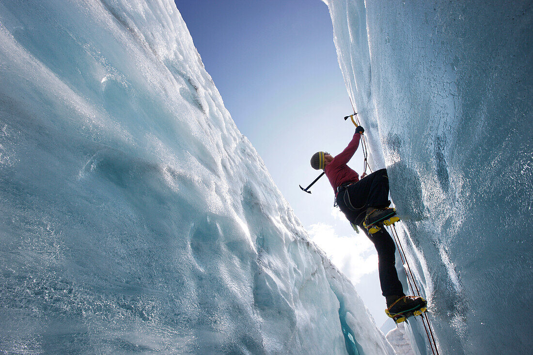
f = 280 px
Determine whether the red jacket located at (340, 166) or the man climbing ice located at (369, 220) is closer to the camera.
Looks like the man climbing ice.
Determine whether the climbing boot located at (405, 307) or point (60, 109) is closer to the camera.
Looks like point (60, 109).
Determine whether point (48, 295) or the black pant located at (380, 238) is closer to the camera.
Looks like point (48, 295).
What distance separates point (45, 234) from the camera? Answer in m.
Estimated at 1.12 m.
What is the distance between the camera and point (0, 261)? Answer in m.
1.01 m.
